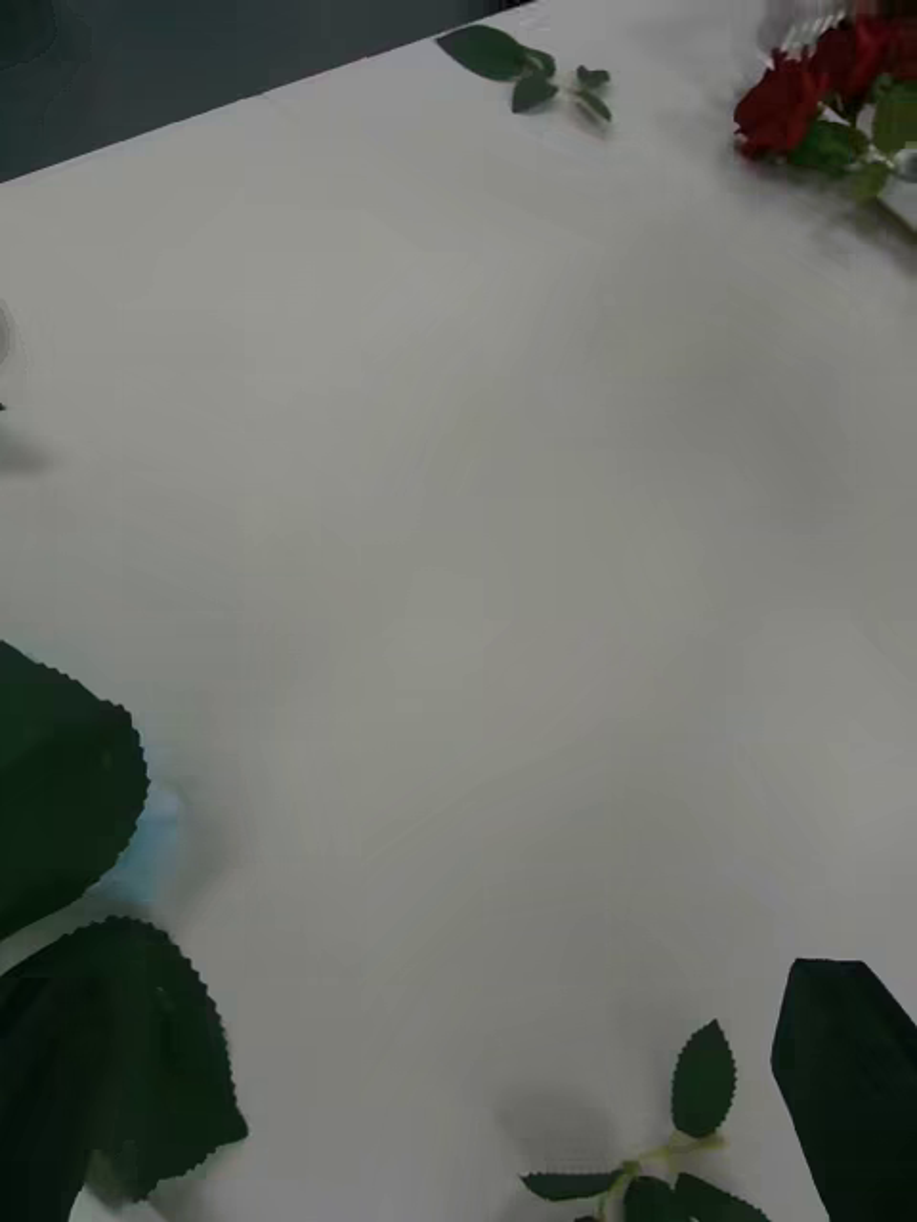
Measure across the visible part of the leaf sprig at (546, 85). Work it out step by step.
Real size ≈ 15.1 cm
Opposite edges: (440, 45), (607, 109)
Size in pixels = √((607 − 440)² + (109 − 45)²) = 179 px
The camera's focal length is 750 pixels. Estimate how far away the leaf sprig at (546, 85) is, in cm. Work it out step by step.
Distance = focal length × real size / size in pixels = 750 × 15.1 / 179 = 63.3 cm
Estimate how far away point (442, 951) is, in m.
0.330
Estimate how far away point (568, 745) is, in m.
0.388
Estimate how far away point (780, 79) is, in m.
0.635
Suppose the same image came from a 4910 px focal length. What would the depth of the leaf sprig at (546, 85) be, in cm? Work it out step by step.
Distance = focal length × real size / size in pixels = 4910 × 15.1 / 179 = 414.2 cm
